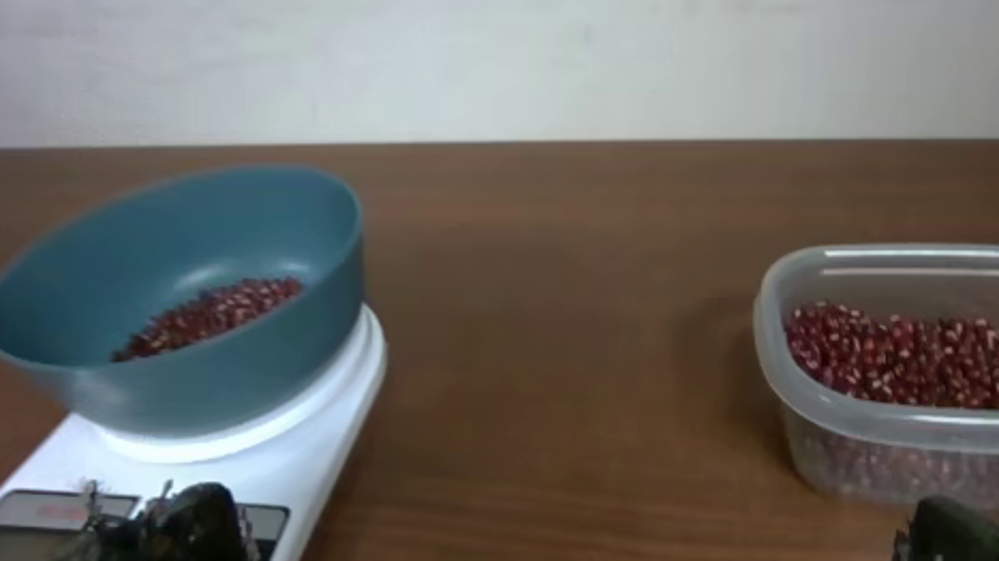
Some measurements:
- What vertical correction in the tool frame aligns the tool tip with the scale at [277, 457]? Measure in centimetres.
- Down: 14.3 centimetres
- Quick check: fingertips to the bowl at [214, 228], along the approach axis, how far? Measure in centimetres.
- 30.0 centimetres
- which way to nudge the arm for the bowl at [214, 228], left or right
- Left
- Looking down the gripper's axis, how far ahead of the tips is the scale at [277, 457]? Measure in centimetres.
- 18.6 centimetres
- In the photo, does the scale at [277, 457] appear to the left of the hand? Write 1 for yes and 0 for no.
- 1
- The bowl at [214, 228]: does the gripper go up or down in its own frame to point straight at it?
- Down
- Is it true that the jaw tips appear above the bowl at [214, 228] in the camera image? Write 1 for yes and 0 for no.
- 0
